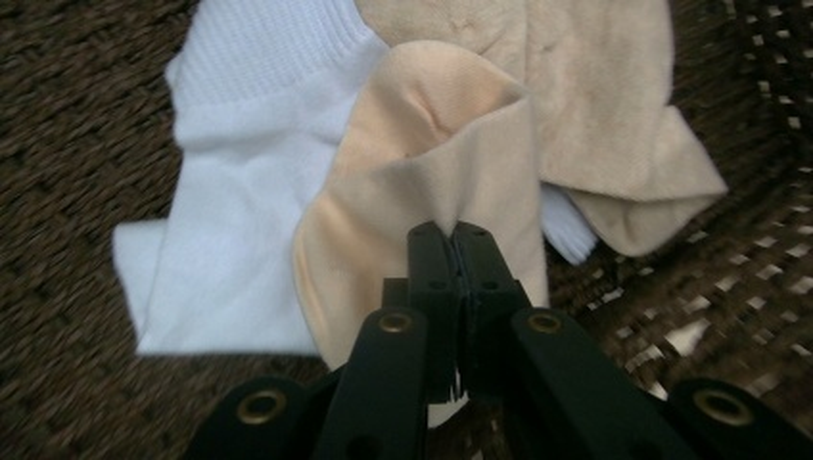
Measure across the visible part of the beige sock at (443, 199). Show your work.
Real span ≈ 7.7 cm
Opposite edges: (307, 209), (537, 193)
Span in the image = sqrt((537 - 307)^2 + (209 - 193)^2) = 231 px
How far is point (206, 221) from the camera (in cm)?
14.8
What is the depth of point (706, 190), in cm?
16.6
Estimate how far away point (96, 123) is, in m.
0.15
